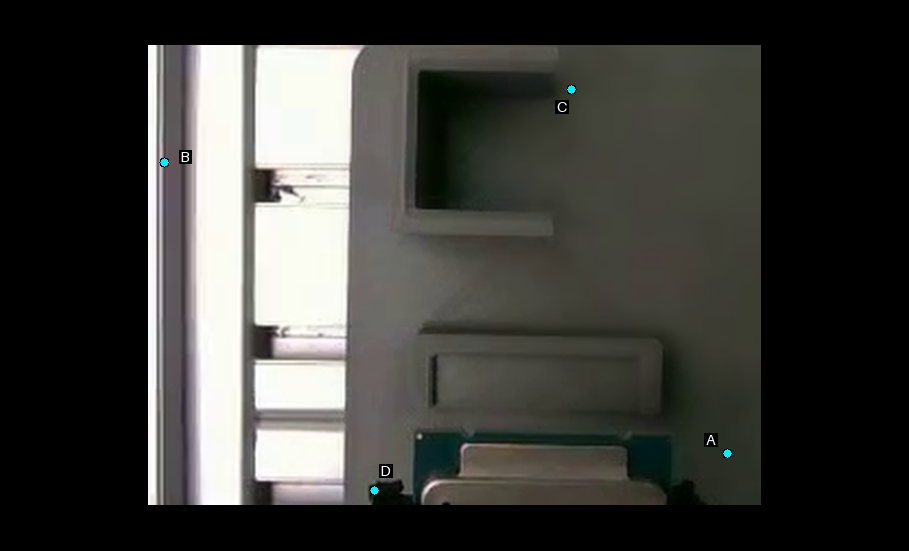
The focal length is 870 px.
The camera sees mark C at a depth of 21.0 cm.
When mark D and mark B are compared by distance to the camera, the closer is mark D.
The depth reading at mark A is 21.4 cm.
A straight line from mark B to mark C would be 10.4 cm long.
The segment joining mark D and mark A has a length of 9.8 cm.
